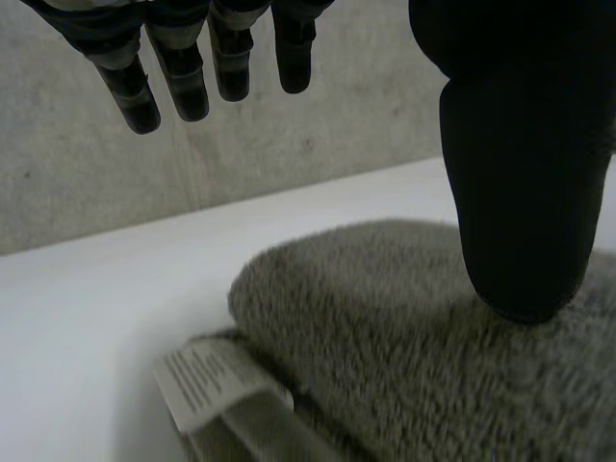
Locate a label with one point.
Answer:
(214, 380)

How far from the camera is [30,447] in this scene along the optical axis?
0.187m

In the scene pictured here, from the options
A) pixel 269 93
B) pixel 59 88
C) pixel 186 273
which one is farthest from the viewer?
pixel 269 93

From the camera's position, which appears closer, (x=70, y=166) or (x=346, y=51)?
(x=70, y=166)

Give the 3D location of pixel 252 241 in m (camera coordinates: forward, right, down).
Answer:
(0.450, -0.067, 0.008)

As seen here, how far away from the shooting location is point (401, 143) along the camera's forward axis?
0.765 m

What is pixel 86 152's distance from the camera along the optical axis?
53.2 centimetres

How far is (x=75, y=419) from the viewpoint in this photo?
0.660ft

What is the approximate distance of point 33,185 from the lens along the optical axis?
513 mm

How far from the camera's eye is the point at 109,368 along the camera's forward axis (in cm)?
24.3

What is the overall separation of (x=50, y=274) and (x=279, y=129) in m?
0.399

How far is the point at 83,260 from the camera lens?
1.506 feet

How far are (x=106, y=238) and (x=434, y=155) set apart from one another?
2.121ft

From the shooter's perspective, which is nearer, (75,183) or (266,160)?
(75,183)

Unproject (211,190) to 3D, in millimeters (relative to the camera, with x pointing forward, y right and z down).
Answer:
(622, -161, -73)

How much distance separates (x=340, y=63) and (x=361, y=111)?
94 mm

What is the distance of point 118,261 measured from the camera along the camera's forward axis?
0.439 metres

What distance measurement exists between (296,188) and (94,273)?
1.212ft
